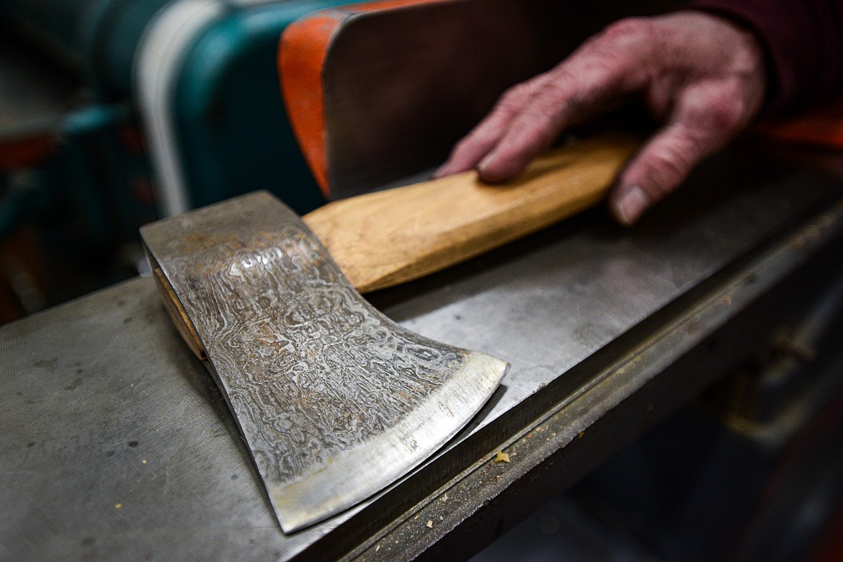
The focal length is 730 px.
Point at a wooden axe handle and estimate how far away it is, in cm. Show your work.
Position in the image: (462, 212)
Edge pixels: (331, 253), (639, 144)
Span in pixels = sqrt((639 - 331)**2 + (253 - 144)**2) = 327 px
Real span ~ 15.3 cm
Distance from the camera = focal length * real span / span in pixels = 730 * 15.3 / 327 = 34.2 cm
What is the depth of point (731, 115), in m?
0.399
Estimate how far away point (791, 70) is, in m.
0.431
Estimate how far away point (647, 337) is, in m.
0.336
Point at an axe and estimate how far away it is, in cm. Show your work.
Position in the image: (330, 338)
Edge pixels: (228, 402), (623, 135)
Span in pixels = sqrt((623 - 228)**2 + (402 - 135)**2) = 477 px
Real span ~ 18.6 cm
Distance from the camera = focal length * real span / span in pixels = 730 * 18.6 / 477 = 28.5 cm
